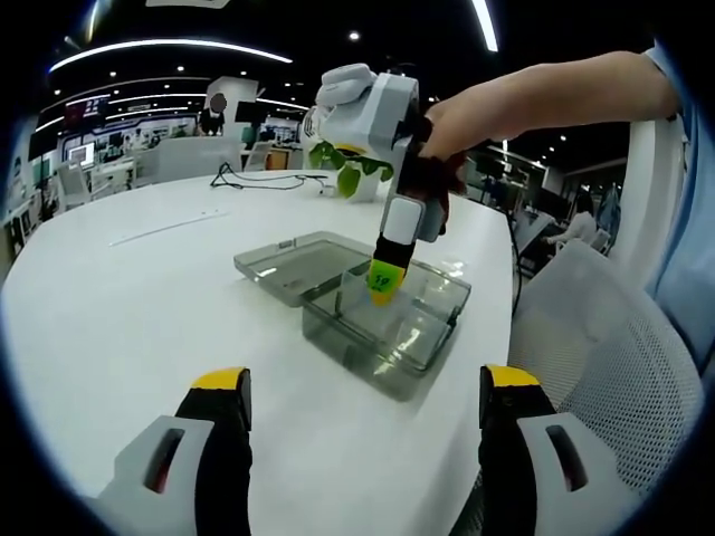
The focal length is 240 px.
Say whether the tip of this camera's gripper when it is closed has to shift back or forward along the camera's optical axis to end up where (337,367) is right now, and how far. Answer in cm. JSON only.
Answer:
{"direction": "forward", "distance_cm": 6.5}

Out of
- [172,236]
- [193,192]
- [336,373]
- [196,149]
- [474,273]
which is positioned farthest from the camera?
[196,149]

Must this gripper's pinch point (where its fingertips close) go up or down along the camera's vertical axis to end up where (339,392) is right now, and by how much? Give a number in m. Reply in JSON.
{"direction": "down", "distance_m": 0.037}

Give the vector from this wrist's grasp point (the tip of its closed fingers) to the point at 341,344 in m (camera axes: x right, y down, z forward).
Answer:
(-0.020, 0.001, 0.057)

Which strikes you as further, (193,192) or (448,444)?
(193,192)

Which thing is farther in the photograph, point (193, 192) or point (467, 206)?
point (467, 206)

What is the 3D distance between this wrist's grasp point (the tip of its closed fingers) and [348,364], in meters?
0.070

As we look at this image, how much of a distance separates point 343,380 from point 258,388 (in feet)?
0.220

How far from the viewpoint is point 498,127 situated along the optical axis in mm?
123

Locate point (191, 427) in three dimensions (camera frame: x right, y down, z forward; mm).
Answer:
(-54, 50, 45)

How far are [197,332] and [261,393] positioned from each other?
90 millimetres

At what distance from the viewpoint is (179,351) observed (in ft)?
0.480

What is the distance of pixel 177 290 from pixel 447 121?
30.7cm

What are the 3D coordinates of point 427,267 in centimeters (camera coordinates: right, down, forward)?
(7.9, 0.1, 28.4)

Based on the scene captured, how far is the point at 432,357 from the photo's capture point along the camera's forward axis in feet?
0.490

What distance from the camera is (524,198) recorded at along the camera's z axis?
394.6 cm

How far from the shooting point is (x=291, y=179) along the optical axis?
91.8 cm

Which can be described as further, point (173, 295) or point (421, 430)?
point (173, 295)

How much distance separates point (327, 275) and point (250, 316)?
0.095 m

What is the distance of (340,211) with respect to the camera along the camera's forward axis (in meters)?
0.595

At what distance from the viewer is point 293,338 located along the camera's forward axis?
0.653 ft

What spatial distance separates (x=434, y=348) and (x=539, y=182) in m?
6.021

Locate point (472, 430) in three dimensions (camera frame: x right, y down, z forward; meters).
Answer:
(0.086, 0.129, 0.138)

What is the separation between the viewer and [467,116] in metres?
0.121

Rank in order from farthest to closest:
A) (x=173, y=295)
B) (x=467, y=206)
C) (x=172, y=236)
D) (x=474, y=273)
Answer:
1. (x=467, y=206)
2. (x=474, y=273)
3. (x=172, y=236)
4. (x=173, y=295)

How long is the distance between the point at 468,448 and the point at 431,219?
0.574 ft

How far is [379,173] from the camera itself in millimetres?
717
